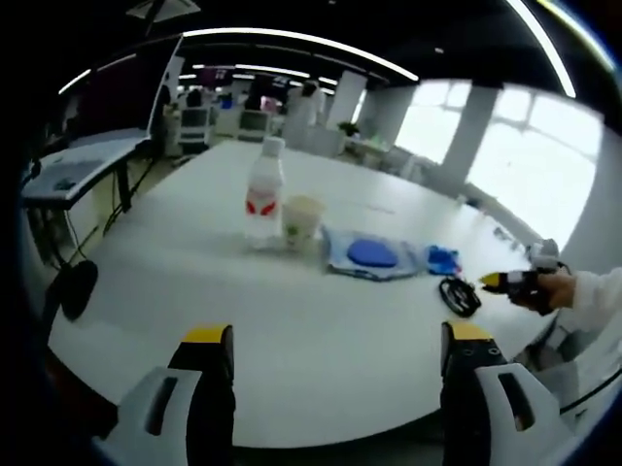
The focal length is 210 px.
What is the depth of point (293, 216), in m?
0.314
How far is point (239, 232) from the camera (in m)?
0.350
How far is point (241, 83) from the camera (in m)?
3.611
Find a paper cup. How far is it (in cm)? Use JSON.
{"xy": [303, 211], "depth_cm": 30.8}
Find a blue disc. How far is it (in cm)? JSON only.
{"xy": [367, 252], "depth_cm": 39.4}
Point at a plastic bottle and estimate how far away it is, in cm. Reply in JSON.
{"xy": [266, 180], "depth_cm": 26.9}
